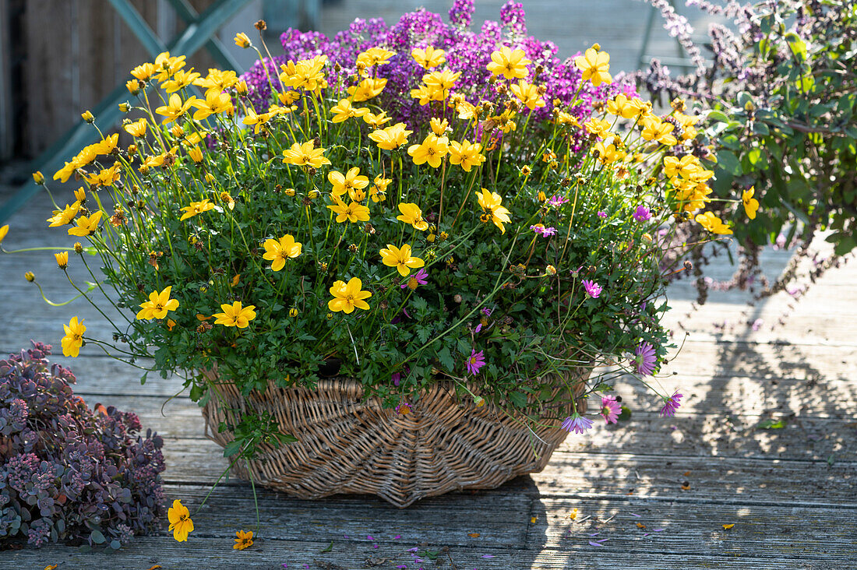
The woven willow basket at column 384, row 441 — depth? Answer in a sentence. That's 1.25 meters.
